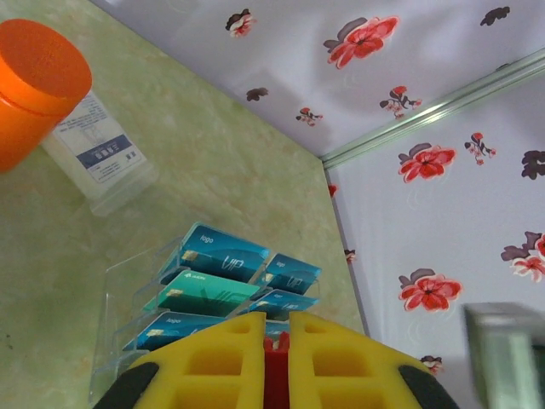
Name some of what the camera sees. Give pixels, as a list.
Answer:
- clear plastic stand (119, 299)

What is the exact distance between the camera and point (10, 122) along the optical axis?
0.649ft

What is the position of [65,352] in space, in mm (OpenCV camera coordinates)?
(-151, 108, 242)

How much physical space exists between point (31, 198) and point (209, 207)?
0.661 feet

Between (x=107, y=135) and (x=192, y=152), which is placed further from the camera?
(x=192, y=152)

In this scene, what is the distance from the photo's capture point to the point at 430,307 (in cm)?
66.7

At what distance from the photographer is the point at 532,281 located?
58.4 cm

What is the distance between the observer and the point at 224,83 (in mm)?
571

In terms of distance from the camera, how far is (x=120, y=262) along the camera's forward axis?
11.88 inches

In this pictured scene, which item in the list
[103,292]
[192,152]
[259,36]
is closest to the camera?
[103,292]

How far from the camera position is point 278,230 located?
0.548m

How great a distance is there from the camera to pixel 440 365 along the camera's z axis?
63.3cm

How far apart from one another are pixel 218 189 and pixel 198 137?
3.05 inches

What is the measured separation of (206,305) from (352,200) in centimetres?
60.0

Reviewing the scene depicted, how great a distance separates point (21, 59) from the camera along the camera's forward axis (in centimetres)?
17.8

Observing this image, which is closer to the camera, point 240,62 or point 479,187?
point 240,62

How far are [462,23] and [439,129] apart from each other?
234 mm

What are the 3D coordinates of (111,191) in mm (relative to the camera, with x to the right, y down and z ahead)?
(-147, -12, 303)
